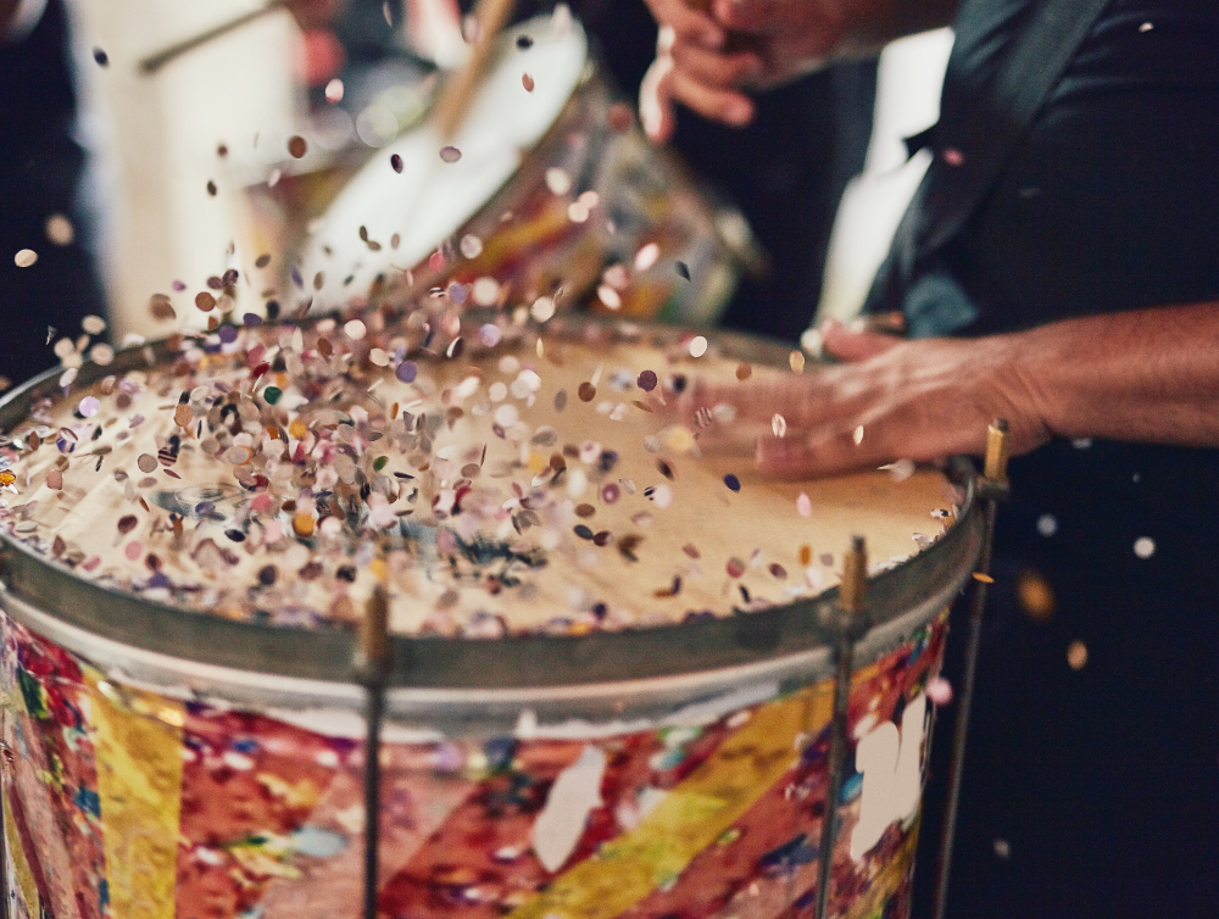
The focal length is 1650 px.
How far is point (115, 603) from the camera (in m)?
0.779
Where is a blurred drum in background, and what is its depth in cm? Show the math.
Pixel: (508, 204)
Edges: (252, 207), (735, 211)
Apparent size = √((735 - 252)² + (211 - 207)²) = 483 px
Actual size ≈ 38.0 cm
Distance = focal length · actual size / apparent size = 1650 · 38.0 / 483 = 129.8 cm
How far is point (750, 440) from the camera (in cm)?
95.8
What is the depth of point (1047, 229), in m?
1.053
